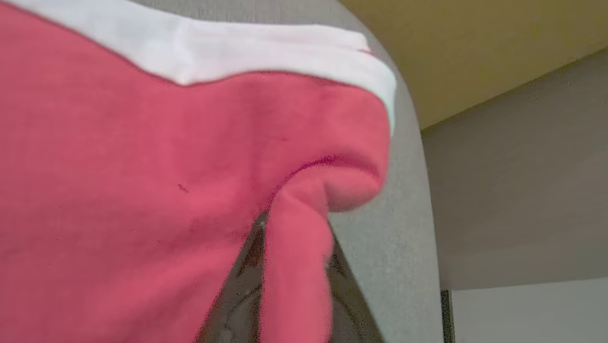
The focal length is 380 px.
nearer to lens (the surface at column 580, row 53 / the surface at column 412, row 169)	The surface at column 412, row 169.
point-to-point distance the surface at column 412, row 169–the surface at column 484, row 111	28 centimetres.
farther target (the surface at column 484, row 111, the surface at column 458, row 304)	The surface at column 458, row 304.
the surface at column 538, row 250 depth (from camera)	45 centimetres.
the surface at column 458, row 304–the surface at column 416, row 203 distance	57 centimetres.
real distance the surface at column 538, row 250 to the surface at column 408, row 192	28 centimetres.
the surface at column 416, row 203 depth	27 centimetres.
